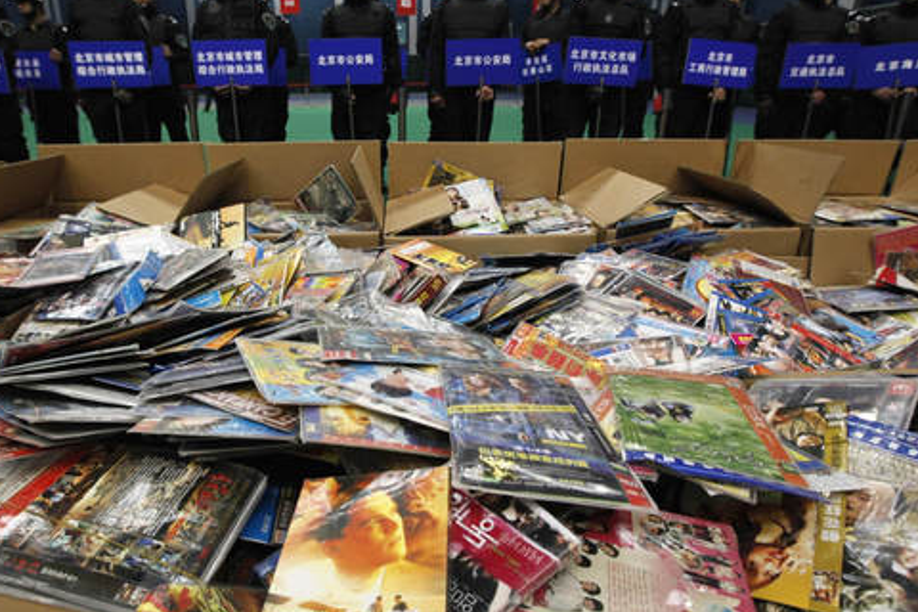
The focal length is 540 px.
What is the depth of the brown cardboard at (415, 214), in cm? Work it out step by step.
Opposite edges: (383, 221), (452, 197)
Actual span ~ 24.4 cm
Span in the image = sqrt((452 - 383)**2 + (221 - 197)**2) = 73 px
Distance = focal length * actual span / span in the image = 540 * 24.4 / 73 = 180.5 cm
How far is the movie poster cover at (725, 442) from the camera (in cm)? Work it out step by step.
Opposite edges: (625, 455), (818, 492)
Actual span ~ 30.6 cm
Span in the image = sqrt((818 - 625)**2 + (492 - 455)**2) = 197 px
Distance = focal length * actual span / span in the image = 540 * 30.6 / 197 = 83.9 cm
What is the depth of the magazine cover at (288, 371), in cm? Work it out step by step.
Opposite edges: (236, 341), (341, 402)
Actual span ~ 19.9 cm
Span in the image = sqrt((341 - 236)**2 + (402 - 341)**2) = 121 px
Distance = focal length * actual span / span in the image = 540 * 19.9 / 121 = 88.8 cm
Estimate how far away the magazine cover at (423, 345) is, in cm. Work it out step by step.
Opposite edges: (318, 344), (503, 353)
Actual span ~ 35.9 cm
Span in the image = sqrt((503 - 318)**2 + (353 - 344)**2) = 185 px
Distance = focal length * actual span / span in the image = 540 * 35.9 / 185 = 104.8 cm
